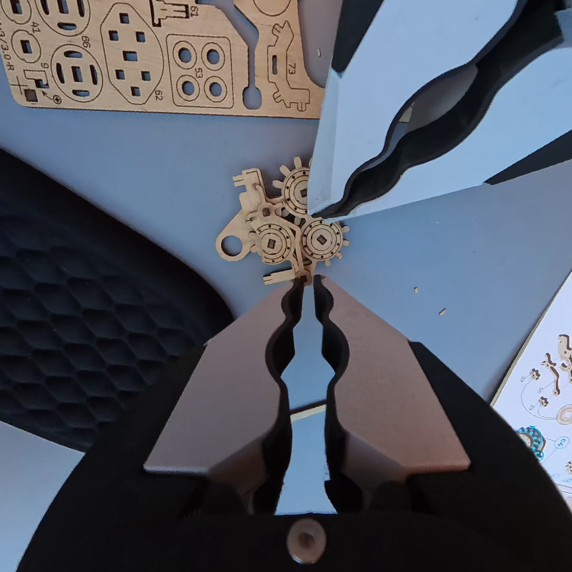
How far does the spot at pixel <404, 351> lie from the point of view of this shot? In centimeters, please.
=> 8.9
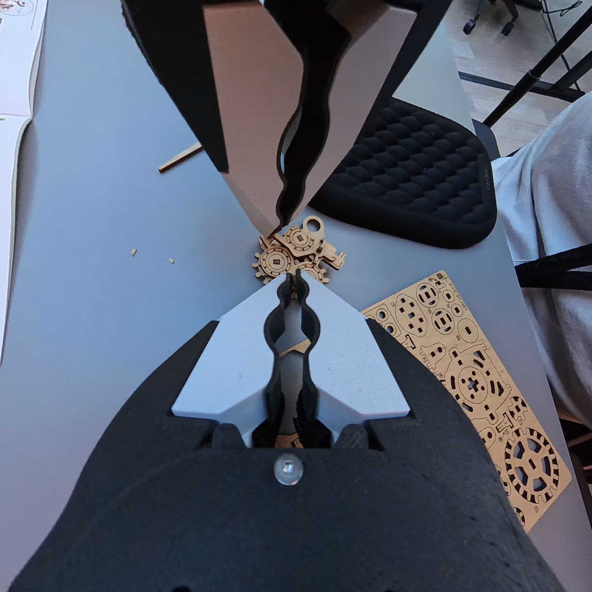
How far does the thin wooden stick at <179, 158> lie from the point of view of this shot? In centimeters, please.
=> 16.9
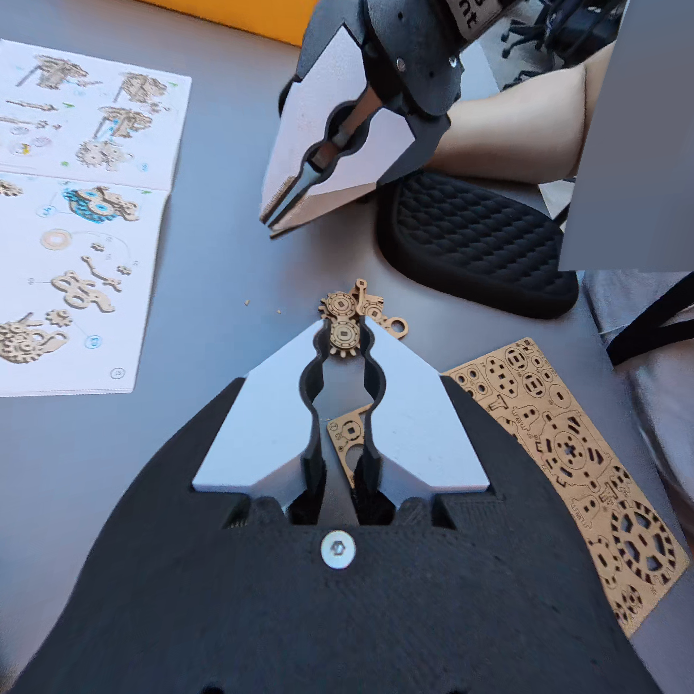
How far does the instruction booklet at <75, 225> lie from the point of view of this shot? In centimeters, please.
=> 18.1
